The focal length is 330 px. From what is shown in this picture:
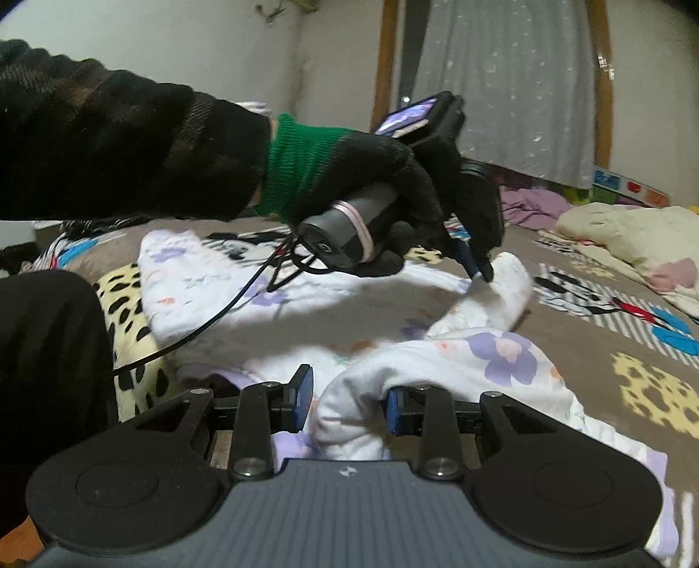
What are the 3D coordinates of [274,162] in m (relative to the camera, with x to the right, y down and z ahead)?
(-0.042, -0.078, 0.177)

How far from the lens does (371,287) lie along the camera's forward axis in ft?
1.154

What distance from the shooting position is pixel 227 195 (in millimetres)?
172

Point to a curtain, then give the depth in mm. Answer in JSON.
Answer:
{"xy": [503, 88], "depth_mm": 1401}

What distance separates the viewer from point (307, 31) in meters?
2.013

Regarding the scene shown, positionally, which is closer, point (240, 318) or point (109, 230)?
point (240, 318)

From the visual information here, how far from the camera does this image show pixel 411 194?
206 mm

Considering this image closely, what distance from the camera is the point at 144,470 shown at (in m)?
0.048

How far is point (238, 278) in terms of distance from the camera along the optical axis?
0.328m

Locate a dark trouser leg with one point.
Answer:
(44, 372)

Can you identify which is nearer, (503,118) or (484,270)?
(484,270)

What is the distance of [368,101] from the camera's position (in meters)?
1.970

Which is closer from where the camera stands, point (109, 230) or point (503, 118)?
point (109, 230)

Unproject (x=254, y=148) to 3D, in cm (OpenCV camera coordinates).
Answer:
(-5.3, -8.5, 16.9)

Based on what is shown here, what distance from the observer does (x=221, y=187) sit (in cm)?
16.7

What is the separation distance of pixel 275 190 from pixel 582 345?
34.8 centimetres

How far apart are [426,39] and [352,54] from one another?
61.0 cm

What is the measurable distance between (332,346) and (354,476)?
0.609 feet

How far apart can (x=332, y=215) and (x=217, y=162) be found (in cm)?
7.4
